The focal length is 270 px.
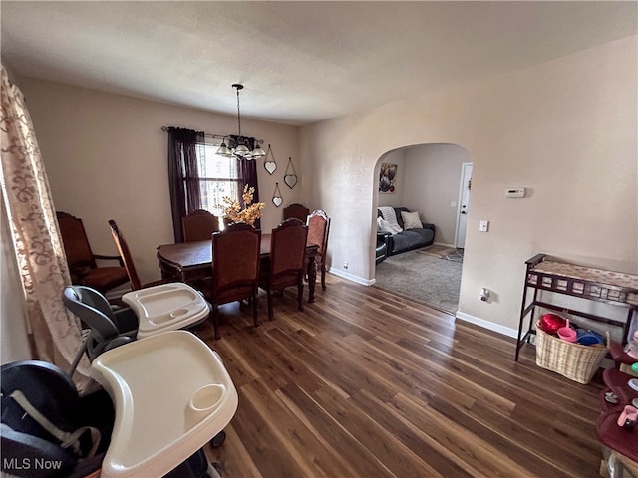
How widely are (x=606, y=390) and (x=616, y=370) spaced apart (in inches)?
6.0

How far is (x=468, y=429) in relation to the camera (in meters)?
1.66

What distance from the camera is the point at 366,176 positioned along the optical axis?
12.7 ft

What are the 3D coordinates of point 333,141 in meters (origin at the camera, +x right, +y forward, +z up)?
(0.23, 4.31, 1.54)

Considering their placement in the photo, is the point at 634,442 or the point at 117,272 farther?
the point at 117,272

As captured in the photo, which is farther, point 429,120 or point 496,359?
point 429,120

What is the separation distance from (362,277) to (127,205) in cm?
333

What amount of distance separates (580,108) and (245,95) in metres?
3.17

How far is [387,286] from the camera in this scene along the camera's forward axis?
4016mm

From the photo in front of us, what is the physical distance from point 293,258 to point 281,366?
1.16 m

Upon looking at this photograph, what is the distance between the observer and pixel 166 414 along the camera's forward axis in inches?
33.7

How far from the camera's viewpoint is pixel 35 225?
1.80 meters

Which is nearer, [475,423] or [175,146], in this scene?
[475,423]

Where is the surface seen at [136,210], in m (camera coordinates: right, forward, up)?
(-2.37, 3.54, 0.37)

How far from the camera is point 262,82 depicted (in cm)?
279

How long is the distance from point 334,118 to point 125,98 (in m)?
2.75

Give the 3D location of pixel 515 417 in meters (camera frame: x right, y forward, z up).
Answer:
(1.26, 1.74, -1.14)

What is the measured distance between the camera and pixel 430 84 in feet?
9.19

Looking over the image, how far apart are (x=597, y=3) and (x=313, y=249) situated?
2.83 metres

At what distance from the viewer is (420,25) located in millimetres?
1776

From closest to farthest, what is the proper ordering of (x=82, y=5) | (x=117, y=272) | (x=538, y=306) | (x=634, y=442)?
(x=634, y=442), (x=82, y=5), (x=538, y=306), (x=117, y=272)

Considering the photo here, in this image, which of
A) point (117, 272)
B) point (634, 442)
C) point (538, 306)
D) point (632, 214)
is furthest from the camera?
point (117, 272)

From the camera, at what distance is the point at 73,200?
313 cm
